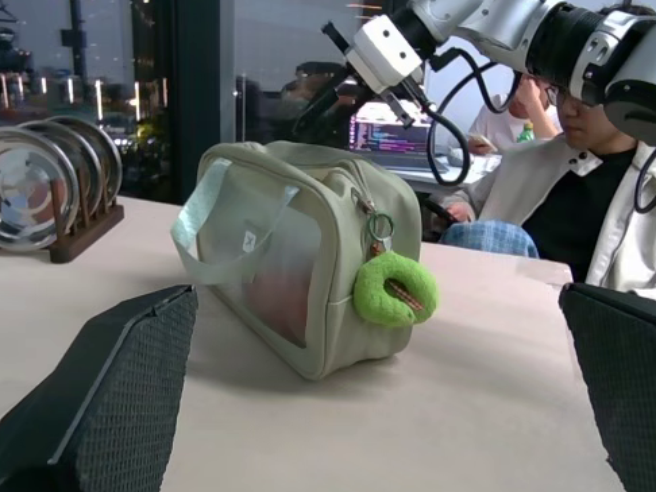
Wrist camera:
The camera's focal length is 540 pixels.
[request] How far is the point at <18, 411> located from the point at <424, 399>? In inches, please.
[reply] approx 14 inches
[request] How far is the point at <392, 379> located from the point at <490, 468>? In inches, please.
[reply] approx 4 inches
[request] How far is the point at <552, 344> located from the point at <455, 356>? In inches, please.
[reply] approx 4 inches
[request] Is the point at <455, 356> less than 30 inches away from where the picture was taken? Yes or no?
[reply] yes
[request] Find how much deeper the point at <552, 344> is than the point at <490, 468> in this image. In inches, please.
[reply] Close to 6 inches.
